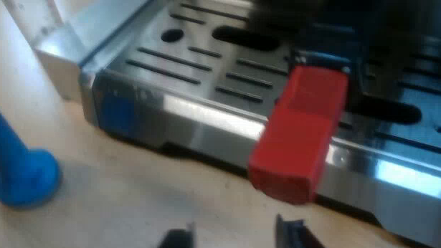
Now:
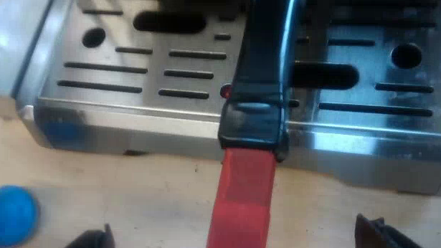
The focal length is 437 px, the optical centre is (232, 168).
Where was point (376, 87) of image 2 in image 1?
[439, 130]
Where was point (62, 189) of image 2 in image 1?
[89, 168]
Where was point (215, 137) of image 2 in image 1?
[258, 140]
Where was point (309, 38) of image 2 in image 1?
[376, 76]
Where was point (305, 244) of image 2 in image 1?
out of view
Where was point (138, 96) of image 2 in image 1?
[195, 86]
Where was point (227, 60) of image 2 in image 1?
[291, 77]
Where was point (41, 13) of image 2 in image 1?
[133, 12]
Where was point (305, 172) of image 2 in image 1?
[341, 213]
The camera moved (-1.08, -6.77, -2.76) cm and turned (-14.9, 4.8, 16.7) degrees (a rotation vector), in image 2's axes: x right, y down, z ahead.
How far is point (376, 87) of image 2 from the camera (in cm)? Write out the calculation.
In image 1: (439, 130)
Lens distortion: small
Without the rotation = (439, 130) rotated by (14.9, -4.8, -16.7) degrees = (373, -42)
Shift in y = -42 - 87 = -129 px
Pixels from centre = -42 - 168 = -210 px
Depth = (focal length * move down - pixels from centre * move ahead) / shift = (437 * (-6.77) - (-210) * (-2.76)) / (-129) = (-2958.49 - 579.6) / (-129) = -3538.09 / (-129) = 27.4 cm
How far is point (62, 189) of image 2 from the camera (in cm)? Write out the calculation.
In image 1: (89, 168)
Lens distortion: small
Without the rotation = (89, 168) rotated by (14.9, -4.8, -16.7) degrees = (33, 101)
Shift in y = 101 - 189 = -88 px
Pixels from centre = 101 - 168 = -67 px
Depth = (focal length * move down - pixels from centre * move ahead) / shift = (437 * (-6.77) - (-67) * (-2.76)) / (-88) = (-2958.49 - 184.92) / (-88) = -3143.41 / (-88) = 35.7 cm
